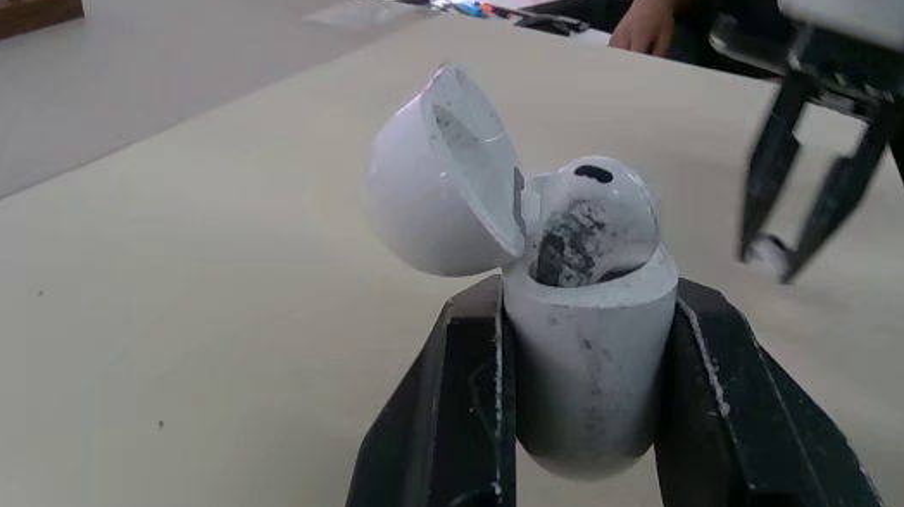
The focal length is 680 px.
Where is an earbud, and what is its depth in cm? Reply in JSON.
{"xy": [601, 233], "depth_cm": 7.3}
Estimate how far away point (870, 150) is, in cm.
24.4
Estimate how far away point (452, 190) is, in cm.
6.4
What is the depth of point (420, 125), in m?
0.067
